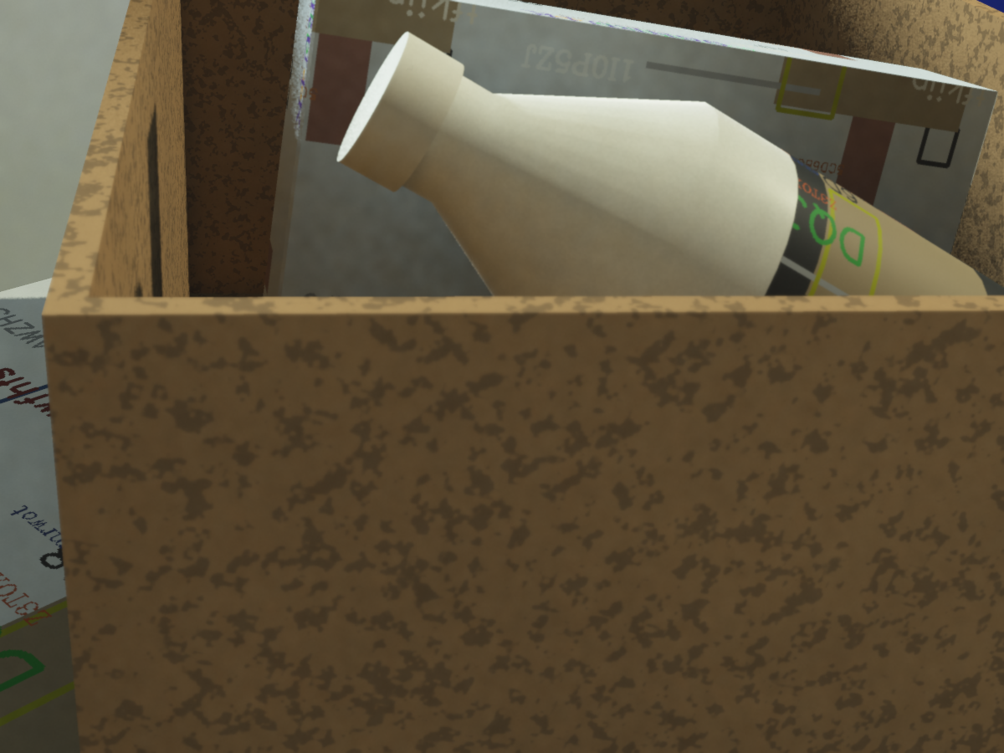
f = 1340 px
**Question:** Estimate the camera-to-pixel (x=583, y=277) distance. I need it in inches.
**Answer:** about 10.5 in

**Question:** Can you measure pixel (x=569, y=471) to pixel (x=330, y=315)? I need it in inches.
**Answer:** about 1.8 in

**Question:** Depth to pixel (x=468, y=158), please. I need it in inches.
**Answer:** about 10.6 in

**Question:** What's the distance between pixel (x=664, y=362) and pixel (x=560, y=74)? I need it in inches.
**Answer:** about 5.9 in

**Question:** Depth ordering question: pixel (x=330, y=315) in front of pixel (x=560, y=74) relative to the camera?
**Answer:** yes

